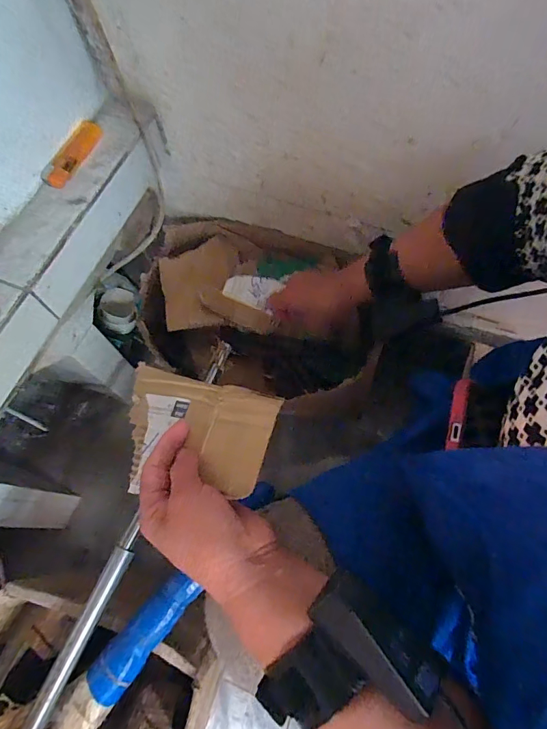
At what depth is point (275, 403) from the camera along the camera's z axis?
321mm

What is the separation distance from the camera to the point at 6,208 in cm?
42.5

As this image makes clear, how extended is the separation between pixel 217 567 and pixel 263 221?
1.598ft

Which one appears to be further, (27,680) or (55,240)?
(27,680)

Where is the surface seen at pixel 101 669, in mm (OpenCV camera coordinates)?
(-156, 277, 379)

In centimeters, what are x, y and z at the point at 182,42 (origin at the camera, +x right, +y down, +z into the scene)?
(-9.0, -31.7, 41.2)

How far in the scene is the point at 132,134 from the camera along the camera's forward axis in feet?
1.56

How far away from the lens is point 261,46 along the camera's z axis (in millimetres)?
385

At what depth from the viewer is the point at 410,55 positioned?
0.35 meters

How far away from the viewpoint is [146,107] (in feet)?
1.64

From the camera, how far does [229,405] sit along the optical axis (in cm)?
33.1

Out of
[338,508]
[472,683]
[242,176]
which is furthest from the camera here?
[242,176]

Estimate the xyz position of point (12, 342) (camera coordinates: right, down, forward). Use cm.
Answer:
(-26.8, -2.2, 42.9)

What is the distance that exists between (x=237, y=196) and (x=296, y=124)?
0.16m

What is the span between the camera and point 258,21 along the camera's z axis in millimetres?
367

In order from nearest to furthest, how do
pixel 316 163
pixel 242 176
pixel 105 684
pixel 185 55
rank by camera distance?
pixel 105 684, pixel 185 55, pixel 316 163, pixel 242 176

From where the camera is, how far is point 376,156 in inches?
17.48

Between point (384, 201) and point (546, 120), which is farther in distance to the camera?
point (384, 201)

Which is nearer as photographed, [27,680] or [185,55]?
[185,55]

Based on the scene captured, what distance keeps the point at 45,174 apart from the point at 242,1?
25.5cm

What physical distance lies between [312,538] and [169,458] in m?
0.12

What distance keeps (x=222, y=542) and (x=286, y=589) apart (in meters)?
0.05

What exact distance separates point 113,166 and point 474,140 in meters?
0.38
